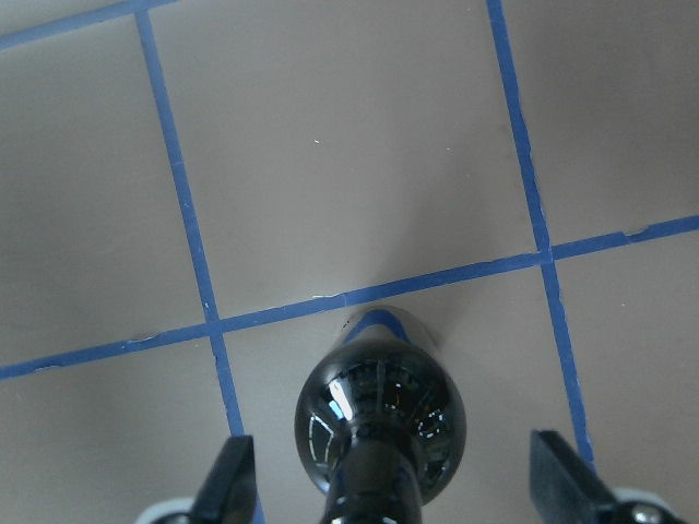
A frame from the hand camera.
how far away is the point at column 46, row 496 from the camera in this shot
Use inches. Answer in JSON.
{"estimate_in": 15.1}
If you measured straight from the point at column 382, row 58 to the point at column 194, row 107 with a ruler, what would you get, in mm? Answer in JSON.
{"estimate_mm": 138}
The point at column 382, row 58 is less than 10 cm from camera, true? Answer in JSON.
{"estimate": false}
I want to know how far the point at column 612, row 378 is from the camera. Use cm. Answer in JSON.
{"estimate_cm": 35.1}
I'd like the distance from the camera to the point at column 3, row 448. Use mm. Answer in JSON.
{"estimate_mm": 384}
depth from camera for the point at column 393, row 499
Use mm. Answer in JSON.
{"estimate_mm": 138}
